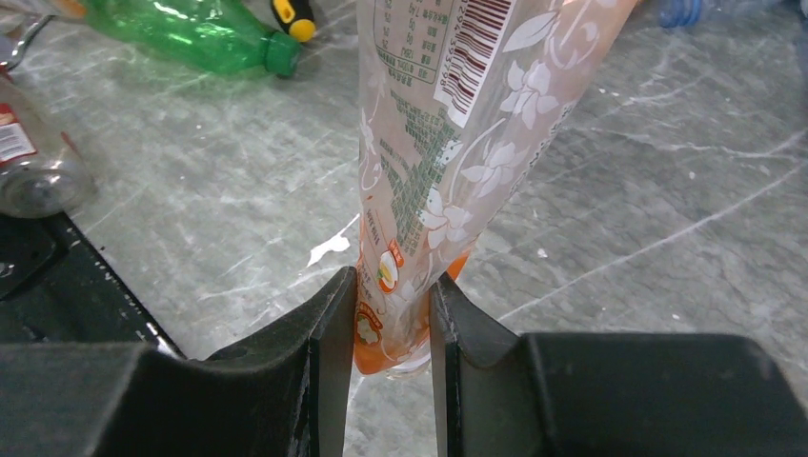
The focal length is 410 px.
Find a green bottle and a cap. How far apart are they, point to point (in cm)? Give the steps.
Green bottle: pixel (209, 33), depth ≈ 30.9 cm
Cap: pixel (281, 56), depth ≈ 31.8 cm
Difference in the image plane ≈ 5.4 cm
Depth difference = 31.8 − 30.9 = 0.9 cm
Distance = √(difference in the image plane² + depth difference²) = √(5.4² + 0.9²) = 5.5 cm
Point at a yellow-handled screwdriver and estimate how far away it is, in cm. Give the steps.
Pixel: (298, 21)
Edge pixels: (277, 21), (313, 21)
Size in pixels = 313 − 277 = 36 px
True size ≈ 2.9 cm
Distance from the camera = focal length × true size / size in pixels = 410 × 2.9 / 36 = 33.0 cm
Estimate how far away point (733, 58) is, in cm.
33.3
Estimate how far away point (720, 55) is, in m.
0.334
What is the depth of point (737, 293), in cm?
28.2
